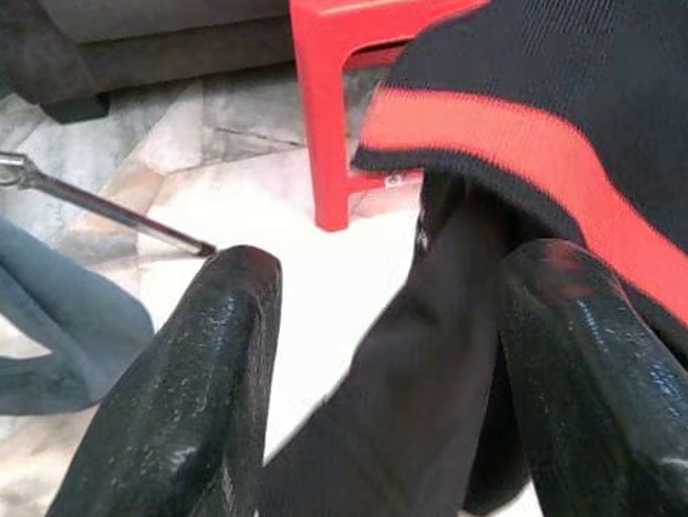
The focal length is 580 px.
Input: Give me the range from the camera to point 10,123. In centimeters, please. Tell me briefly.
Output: The depth is 117.9 centimetres.
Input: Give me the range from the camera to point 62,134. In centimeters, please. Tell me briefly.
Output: The depth is 115.0 centimetres.
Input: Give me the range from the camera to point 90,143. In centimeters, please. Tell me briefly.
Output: The depth is 112.9 centimetres.
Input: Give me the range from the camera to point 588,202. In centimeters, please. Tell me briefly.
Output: The depth is 12.8 centimetres.
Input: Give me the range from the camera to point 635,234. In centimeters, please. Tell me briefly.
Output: The depth is 13.6 centimetres.
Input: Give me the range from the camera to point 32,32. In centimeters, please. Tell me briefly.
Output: The depth is 97.2 centimetres.
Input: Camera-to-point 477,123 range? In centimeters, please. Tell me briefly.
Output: Close to 12.0 centimetres.
